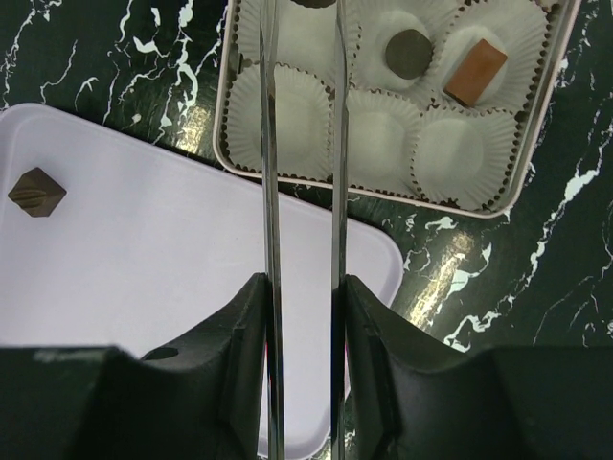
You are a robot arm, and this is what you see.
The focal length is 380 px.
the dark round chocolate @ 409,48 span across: 2.9 centimetres
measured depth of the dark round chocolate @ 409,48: 23.3 centimetres
